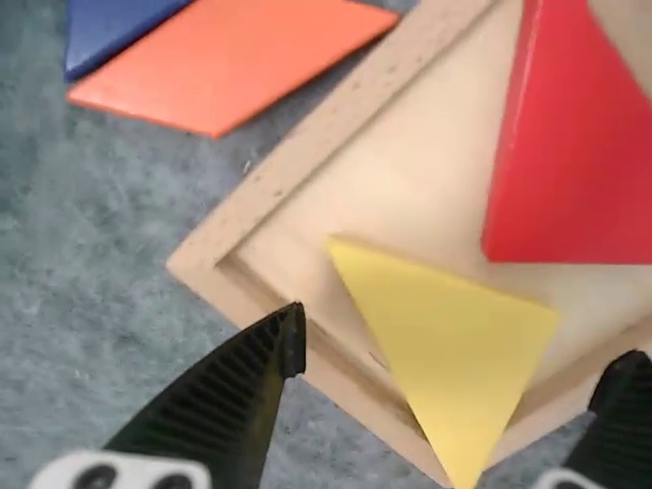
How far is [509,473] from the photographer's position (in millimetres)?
168

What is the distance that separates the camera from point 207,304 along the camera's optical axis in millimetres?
138

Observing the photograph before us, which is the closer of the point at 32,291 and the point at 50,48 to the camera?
the point at 50,48

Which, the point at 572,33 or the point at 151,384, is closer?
the point at 572,33

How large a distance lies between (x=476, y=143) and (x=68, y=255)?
0.382 feet

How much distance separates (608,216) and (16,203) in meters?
0.158

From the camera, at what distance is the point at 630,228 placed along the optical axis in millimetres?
122

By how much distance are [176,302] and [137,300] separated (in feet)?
0.038

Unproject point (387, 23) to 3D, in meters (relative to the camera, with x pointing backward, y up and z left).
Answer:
(-0.101, 0.048, -0.011)

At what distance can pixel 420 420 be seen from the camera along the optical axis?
14.5cm

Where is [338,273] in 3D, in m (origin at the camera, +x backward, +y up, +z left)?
(-0.133, -0.008, -0.001)

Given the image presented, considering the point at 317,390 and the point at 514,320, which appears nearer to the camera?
the point at 514,320

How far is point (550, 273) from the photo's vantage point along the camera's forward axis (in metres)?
0.135

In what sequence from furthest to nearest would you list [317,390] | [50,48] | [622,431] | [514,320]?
[317,390], [514,320], [50,48], [622,431]

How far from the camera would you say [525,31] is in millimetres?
104

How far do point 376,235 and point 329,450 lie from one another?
84 millimetres

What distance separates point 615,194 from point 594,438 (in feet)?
0.212

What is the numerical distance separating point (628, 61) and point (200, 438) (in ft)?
0.397

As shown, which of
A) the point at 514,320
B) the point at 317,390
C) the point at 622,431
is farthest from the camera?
the point at 317,390

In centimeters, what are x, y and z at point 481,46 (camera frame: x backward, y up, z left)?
(-10.9, 4.7, -3.4)

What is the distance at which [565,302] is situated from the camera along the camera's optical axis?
139 mm

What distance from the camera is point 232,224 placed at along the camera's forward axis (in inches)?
4.72

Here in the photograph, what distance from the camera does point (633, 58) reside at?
105 mm
